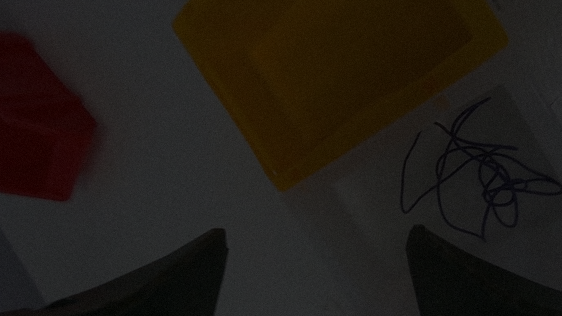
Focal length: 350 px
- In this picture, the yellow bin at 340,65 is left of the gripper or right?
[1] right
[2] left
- [1] right
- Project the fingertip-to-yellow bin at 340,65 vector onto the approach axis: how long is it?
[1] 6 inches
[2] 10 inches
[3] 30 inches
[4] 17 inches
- [1] 6 inches
